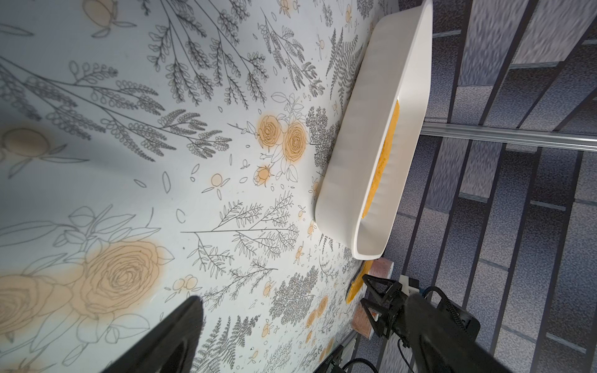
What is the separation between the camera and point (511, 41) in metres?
0.432

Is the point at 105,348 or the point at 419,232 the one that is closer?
the point at 105,348

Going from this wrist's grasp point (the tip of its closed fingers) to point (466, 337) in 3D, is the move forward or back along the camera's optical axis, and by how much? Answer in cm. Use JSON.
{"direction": "back", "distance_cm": 3.1}

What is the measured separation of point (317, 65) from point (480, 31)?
44.6 centimetres

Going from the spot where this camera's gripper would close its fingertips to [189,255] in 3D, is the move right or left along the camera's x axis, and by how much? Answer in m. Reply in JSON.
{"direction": "left", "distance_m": 0.083}

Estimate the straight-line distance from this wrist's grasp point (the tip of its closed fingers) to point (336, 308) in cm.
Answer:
46.4

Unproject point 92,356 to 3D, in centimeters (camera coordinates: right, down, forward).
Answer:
(-12.0, 9.2, 12.0)

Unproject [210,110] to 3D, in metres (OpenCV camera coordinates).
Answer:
(-0.063, -0.048, 0.145)

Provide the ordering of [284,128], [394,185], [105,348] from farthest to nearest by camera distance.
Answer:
[394,185]
[284,128]
[105,348]

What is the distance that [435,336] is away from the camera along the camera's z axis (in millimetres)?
69

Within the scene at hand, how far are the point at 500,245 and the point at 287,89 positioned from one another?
0.817 m

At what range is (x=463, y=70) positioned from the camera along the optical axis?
53.7 centimetres

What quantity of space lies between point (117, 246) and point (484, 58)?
719 millimetres

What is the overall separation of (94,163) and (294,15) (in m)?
0.185

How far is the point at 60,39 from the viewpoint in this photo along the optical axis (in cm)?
8.7

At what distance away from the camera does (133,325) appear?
0.441 ft

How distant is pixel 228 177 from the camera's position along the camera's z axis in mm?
169

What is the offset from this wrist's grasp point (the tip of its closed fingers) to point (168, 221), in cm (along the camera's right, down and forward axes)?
(-8.8, -2.8, 4.3)

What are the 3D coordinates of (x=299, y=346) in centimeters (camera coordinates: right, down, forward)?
(-0.3, 26.2, 36.4)

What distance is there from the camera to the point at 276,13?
0.564 ft

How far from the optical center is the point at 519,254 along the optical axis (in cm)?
62.3

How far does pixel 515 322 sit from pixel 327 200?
74.5 centimetres

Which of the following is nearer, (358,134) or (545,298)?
(358,134)

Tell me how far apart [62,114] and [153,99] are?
0.037m

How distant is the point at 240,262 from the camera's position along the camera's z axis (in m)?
0.202

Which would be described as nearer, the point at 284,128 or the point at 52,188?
the point at 52,188

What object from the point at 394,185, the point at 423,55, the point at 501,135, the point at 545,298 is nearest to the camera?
the point at 423,55
